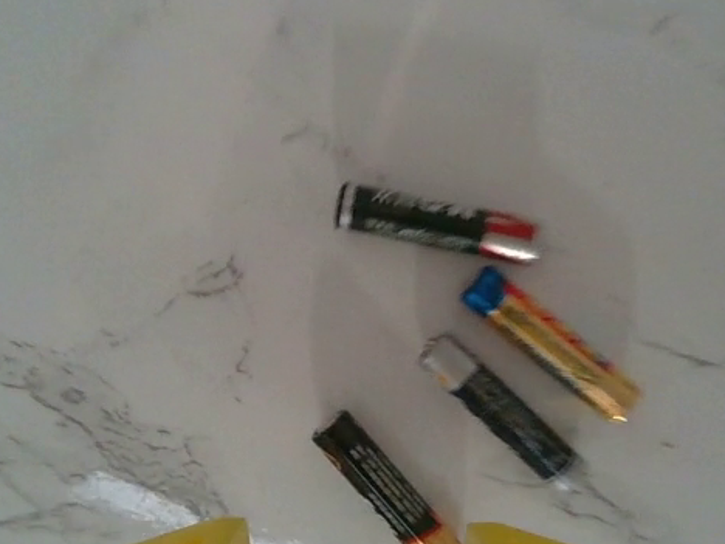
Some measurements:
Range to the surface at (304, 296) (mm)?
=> Approximately 137 mm
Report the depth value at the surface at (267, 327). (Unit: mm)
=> Approximately 137 mm
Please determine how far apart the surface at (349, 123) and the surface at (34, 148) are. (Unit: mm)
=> Approximately 72 mm
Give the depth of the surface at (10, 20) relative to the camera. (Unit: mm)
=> Approximately 138 mm
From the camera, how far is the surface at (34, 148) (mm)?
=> Approximately 139 mm
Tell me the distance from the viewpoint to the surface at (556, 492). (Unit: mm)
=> Approximately 136 mm
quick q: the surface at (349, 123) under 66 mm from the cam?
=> No
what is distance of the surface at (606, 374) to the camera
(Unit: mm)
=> Approximately 127 mm
